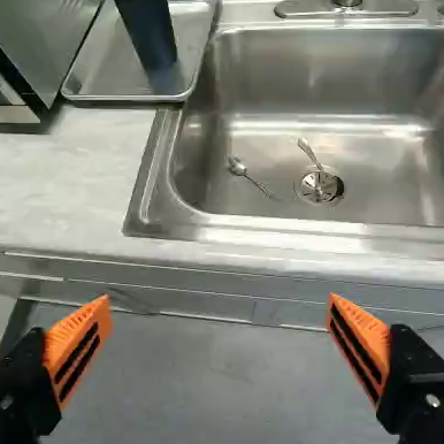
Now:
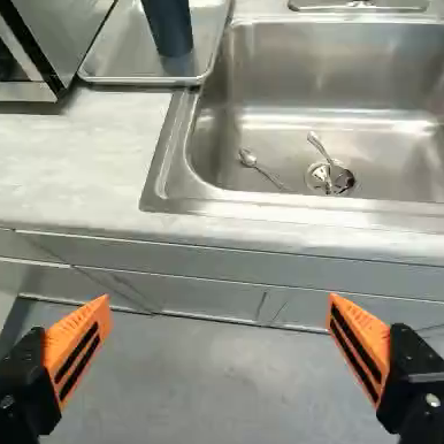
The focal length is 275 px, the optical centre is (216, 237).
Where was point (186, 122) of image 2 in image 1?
[170, 140]
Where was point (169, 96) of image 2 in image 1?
[153, 112]
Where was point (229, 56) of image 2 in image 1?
[215, 66]
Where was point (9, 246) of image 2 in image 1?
[5, 263]
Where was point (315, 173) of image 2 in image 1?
[305, 180]
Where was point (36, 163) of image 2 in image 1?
[22, 186]
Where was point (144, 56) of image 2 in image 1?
[127, 71]
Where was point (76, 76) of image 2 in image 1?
[59, 94]
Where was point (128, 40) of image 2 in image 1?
[110, 55]
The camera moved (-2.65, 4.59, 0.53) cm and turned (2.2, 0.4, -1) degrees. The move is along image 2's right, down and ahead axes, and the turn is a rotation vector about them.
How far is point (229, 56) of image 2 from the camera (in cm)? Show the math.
Same point in image 1: (215, 66)
Lens distortion: small
Without the rotation = (215, 66) rotated by (-2.2, -0.4, 1) degrees = (216, 80)
Disparity in y = 80 − 56 = 24 px
Pixels from centre = 80 − 237 = -157 px
Depth = (focal length × move down − pixels from centre × move ahead) ÷ disparity = (275 × 4.59 − (-157) × 0.53) ÷ 24 = (1262.25 − (-83.21)) ÷ 24 = 1345.46 ÷ 24 = 56.1 cm
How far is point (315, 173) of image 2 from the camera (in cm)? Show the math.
Same point in image 1: (305, 180)
Lens distortion: small
Without the rotation = (305, 180) rotated by (-2.2, -0.4, 1) degrees = (303, 193)
Disparity in y = 193 − 173 = 20 px
Pixels from centre = 193 − 237 = -44 px
Depth = (focal length × move down − pixels from centre × move ahead) ÷ disparity = (275 × 4.59 − (-44) × 0.53) ÷ 20 = (1262.25 − (-23.32)) ÷ 20 = 1285.57 ÷ 20 = 64.3 cm
